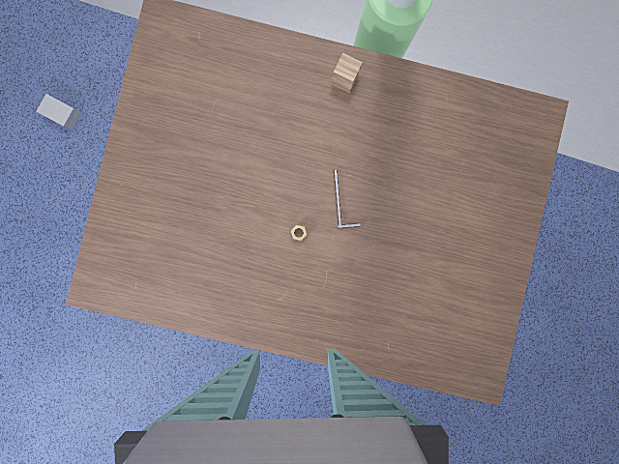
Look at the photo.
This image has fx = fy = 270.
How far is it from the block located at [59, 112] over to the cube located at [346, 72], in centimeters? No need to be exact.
That's roughly 38 cm.

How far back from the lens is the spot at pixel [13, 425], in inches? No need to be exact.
Looks like 14 in.

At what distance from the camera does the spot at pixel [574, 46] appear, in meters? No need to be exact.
It's roughly 1.01 m from the lens.

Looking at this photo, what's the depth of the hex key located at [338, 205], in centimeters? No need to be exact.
About 37 cm from the camera.

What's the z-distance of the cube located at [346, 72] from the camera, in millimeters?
Close to 353 mm.

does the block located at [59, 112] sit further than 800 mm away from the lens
nope

